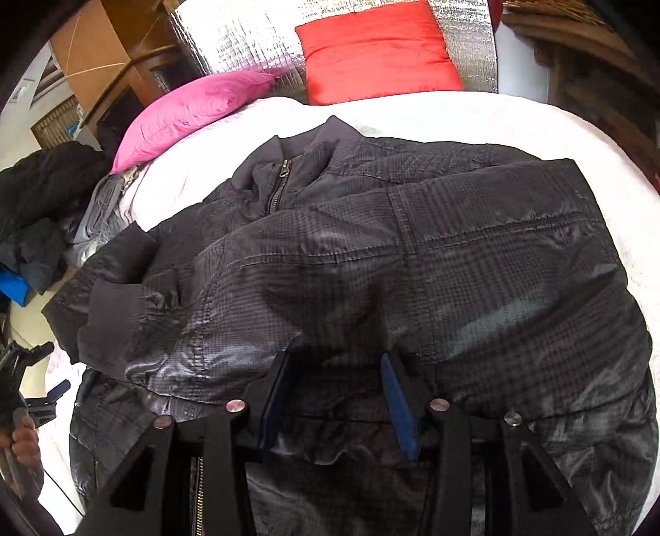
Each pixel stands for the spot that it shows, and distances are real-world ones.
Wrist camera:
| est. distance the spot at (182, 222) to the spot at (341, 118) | 0.297 m |
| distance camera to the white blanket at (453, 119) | 0.272 m |
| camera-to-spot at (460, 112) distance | 0.288 m |
